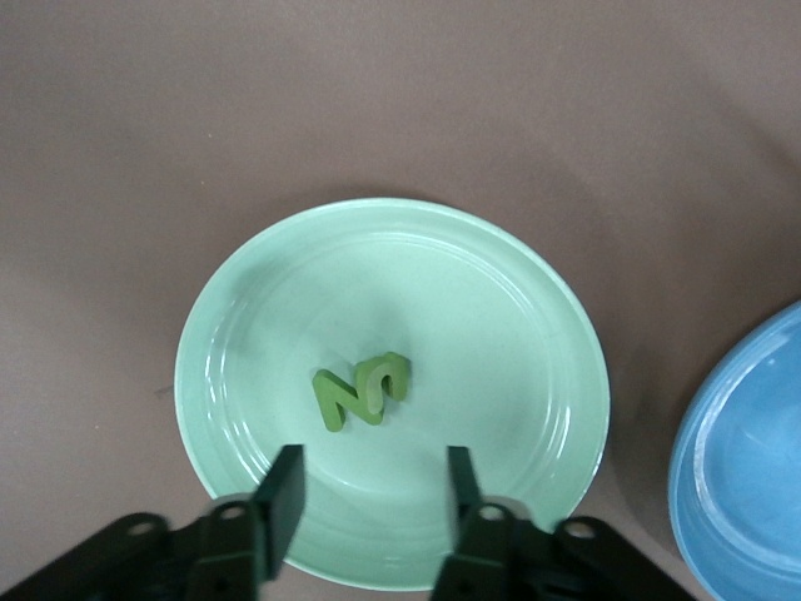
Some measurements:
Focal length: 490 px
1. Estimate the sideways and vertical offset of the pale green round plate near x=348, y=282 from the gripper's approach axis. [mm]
15 millimetres left and 68 millimetres up
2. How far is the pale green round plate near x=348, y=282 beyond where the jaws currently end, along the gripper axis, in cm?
6.4 centimetres
